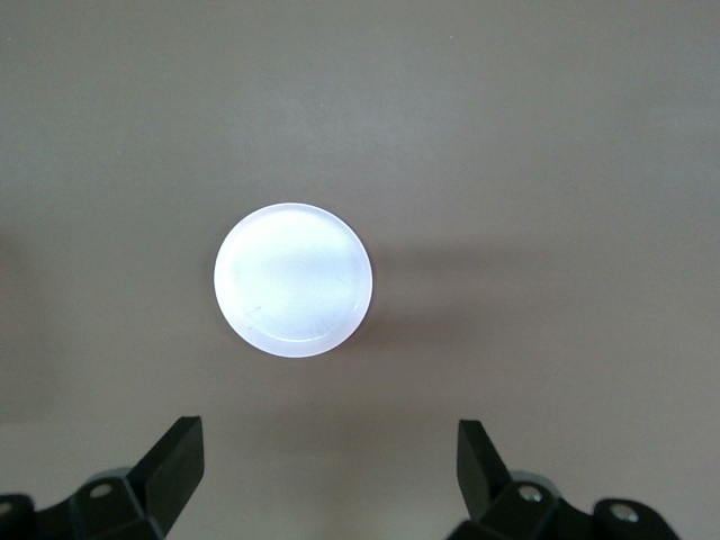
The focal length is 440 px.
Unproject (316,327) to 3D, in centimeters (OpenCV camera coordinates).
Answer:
(-5.6, 6.9, 53.4)

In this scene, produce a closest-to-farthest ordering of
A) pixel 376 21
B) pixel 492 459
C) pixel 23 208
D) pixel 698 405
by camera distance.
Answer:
pixel 492 459
pixel 376 21
pixel 23 208
pixel 698 405

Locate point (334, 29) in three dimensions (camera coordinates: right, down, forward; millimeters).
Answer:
(-31, -267, 477)

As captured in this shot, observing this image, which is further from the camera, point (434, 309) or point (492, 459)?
point (434, 309)

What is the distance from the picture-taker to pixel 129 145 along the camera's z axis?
1.642ft

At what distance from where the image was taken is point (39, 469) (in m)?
0.58

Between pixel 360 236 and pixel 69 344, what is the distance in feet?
1.29

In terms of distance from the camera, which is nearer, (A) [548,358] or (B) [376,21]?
(B) [376,21]

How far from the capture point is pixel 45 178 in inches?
19.99

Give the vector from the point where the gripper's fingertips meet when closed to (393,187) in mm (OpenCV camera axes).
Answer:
(46, -158, 344)

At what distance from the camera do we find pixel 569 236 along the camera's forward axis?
0.52 m

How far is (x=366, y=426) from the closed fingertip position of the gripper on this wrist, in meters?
0.42

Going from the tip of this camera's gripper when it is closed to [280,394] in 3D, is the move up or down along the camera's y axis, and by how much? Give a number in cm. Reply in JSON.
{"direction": "down", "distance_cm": 9.7}

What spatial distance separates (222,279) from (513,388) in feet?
1.27

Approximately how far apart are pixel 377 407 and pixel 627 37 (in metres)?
0.52

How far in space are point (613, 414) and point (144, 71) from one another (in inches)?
27.80

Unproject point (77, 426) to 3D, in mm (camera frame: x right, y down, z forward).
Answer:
(-375, 204, 566)

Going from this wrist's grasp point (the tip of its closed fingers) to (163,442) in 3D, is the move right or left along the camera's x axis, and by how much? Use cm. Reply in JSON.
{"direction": "left", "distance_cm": 4.9}

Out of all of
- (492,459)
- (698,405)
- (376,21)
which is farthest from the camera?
(698,405)

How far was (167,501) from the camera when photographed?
122 mm

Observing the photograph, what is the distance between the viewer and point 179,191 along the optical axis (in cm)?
51.0

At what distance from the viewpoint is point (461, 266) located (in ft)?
1.72

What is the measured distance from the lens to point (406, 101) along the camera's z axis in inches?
19.31

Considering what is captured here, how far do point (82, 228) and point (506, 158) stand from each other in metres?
0.51

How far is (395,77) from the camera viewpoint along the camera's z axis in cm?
48.6

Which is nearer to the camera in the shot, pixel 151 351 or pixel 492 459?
pixel 492 459

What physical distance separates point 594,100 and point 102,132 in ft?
1.85
